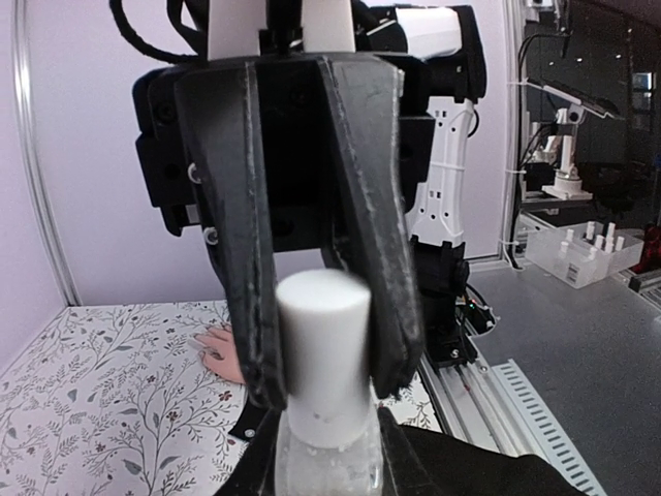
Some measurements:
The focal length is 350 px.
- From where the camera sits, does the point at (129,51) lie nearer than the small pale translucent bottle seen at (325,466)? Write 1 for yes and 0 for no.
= 0
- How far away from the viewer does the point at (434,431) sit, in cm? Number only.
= 32
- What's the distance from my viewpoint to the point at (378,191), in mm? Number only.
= 64
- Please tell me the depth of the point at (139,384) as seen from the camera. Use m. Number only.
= 0.43
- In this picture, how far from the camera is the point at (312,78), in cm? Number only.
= 9
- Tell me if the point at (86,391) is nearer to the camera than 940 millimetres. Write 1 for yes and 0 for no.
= 1
